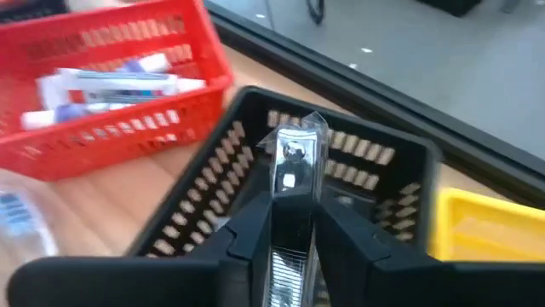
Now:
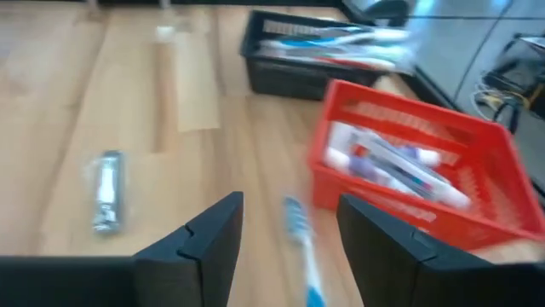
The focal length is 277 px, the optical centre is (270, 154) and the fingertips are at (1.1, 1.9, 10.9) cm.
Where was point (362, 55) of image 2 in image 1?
out of view
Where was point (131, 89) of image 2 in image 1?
out of view
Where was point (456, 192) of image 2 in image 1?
[187, 80]
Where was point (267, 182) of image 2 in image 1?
out of view
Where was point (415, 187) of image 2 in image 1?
[145, 99]
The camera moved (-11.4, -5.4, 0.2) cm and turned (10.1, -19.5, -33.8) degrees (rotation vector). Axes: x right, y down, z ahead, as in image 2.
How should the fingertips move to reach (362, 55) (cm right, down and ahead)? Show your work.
In image 1: out of view, so can't triangulate
Depth ≈ 27.2 cm
Right of the camera = (x − centre x) × depth ÷ focal length = (362 − 270) × 27.2 ÷ 277 = 9.0 cm
Down from the camera = (y − centre y) × depth ÷ focal length = (55 − 154) × 27.2 ÷ 277 = -9.7 cm
From the fingertips = (right, down, depth) − fingertips = (9.0, -9.7, 27.2) − (1.1, 1.9, 10.9) = (7.9, -11.6, 16.3) cm
Would closing now pinch that exact spot? no
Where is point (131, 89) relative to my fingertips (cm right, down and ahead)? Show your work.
In image 1: out of view, so can't triangulate
Depth ≈ 29.9 cm
Right of the camera = (x − centre x) × depth ÷ focal length = (131 − 270) × 29.9 ÷ 277 = -15.0 cm
Down from the camera = (y − centre y) × depth ÷ focal length = (89 − 154) × 29.9 ÷ 277 = -7.0 cm
From the fingertips = (right, down, depth) − fingertips = (-15.0, -7.0, 29.9) − (1.1, 1.9, 10.9) = (-16.1, -8.9, 19.0) cm
Would closing now pinch that exact spot? no
